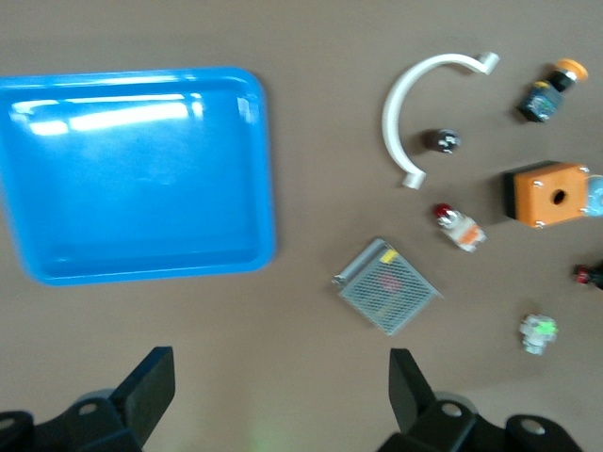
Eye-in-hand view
[INFO] the blue tray at x=135, y=173 horizontal side vs hand: Left.
[INFO] vertical gripper jog to the blue tray at x=135, y=173 in wrist frame: Up: 4.3 inches.
[INFO] end effector advance needed to reach the blue tray at x=135, y=173: 13.0 inches.
